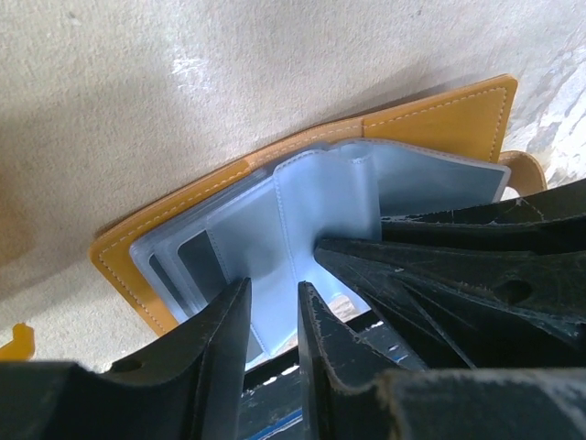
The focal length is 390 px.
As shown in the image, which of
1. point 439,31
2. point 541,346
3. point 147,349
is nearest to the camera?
point 147,349

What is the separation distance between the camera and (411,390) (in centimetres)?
3.2

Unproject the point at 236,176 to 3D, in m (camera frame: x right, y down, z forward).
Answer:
(-0.019, -0.014, 0.132)

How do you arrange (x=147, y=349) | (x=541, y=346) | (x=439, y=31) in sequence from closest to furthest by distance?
(x=147, y=349) < (x=541, y=346) < (x=439, y=31)

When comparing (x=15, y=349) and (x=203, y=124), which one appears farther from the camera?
(x=203, y=124)

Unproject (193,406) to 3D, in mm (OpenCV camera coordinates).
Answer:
(-16, 29, 61)

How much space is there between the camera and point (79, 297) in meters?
0.135

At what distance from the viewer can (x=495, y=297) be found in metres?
0.107

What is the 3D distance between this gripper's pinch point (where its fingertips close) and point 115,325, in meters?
0.063

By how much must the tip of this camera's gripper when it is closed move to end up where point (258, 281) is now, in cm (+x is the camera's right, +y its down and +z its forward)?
(-0.6, -0.1, 0.8)

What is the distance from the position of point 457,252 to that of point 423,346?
0.041 metres

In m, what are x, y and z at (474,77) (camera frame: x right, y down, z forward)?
(0.076, -0.060, 0.164)

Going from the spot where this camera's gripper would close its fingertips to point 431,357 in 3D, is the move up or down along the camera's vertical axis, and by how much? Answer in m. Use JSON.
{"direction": "down", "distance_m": 0.024}

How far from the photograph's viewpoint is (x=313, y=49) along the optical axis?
0.122 metres

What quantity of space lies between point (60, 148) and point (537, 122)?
0.223 m

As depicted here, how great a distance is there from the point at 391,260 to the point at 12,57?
0.119 m

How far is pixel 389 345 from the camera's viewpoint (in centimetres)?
28.4

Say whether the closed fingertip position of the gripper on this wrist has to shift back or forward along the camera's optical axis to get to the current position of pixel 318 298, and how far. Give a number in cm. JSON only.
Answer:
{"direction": "back", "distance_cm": 2.7}

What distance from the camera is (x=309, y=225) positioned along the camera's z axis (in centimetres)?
15.2

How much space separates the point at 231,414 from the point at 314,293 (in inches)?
1.72

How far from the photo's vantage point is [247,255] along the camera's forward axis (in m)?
0.145

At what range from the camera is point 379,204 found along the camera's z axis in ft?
0.525

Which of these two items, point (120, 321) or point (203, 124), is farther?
point (120, 321)

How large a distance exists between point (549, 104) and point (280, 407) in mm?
239

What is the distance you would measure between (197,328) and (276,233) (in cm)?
5.8

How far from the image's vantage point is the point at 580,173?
278 millimetres

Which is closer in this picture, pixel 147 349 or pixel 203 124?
pixel 147 349
